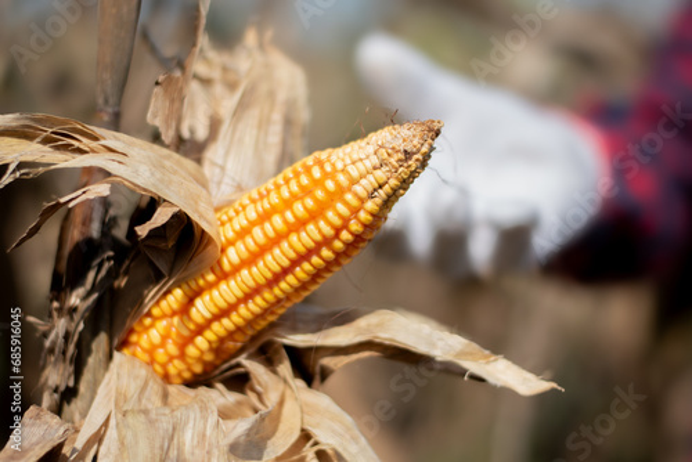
**How much distance separates the camera from the white glove (mm)?**
623 millimetres.

**Less than 400 millimetres from the camera: is that where pixel (687, 360) is?**
No.

**farther from camera: the papery husk near (238, 115) or pixel (532, 352)?**
Pixel (532, 352).

**Does the dry brown leaf near (396, 345) lie beyond 200 millimetres of the camera?**
Yes.

